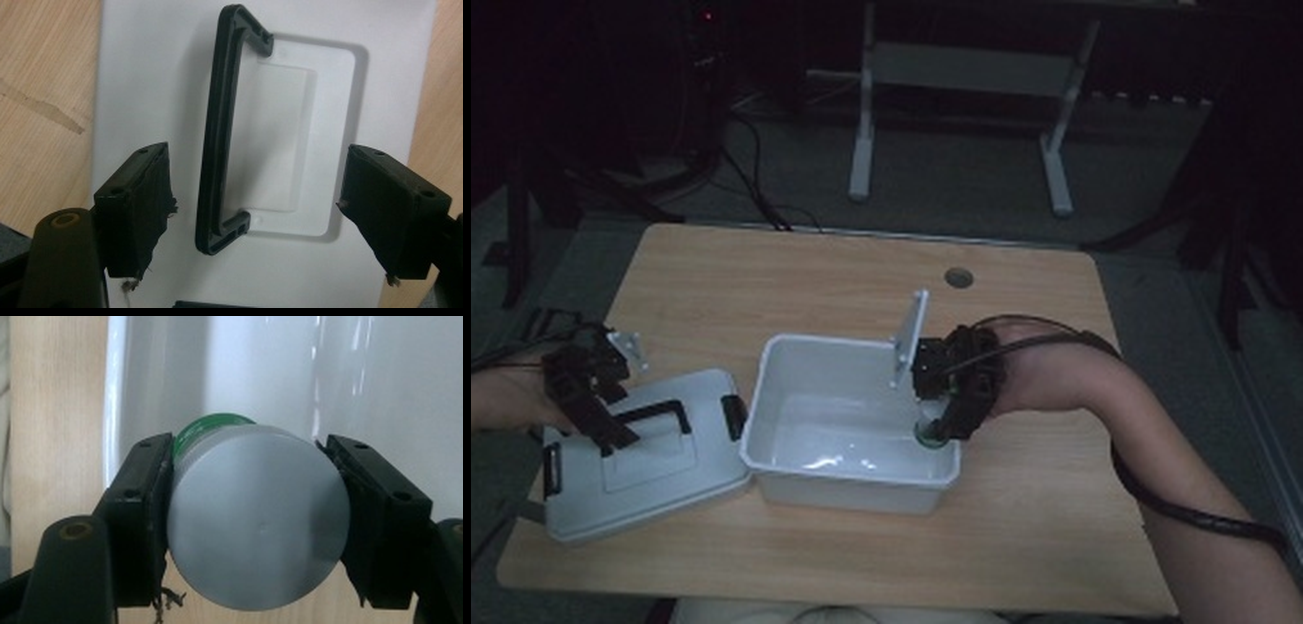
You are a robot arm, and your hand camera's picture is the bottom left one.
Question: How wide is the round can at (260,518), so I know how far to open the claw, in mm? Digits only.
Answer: 39

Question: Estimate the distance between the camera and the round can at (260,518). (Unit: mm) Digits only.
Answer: 83

